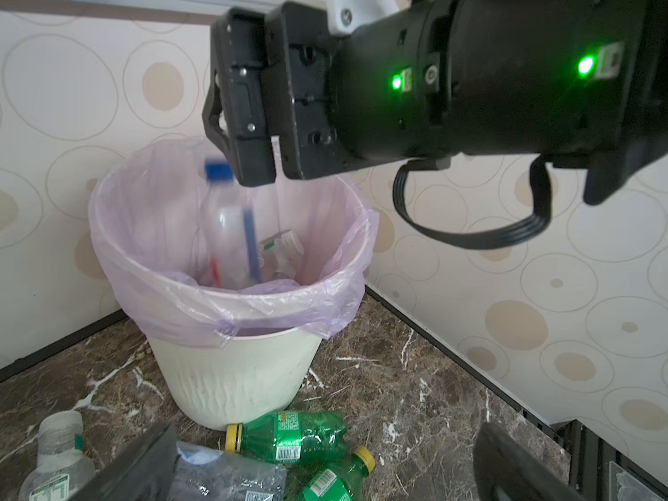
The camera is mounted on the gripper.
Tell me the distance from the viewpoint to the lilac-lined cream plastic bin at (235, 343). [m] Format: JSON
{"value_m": 0.265}

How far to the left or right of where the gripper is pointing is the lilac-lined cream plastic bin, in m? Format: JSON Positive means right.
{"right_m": -0.077}

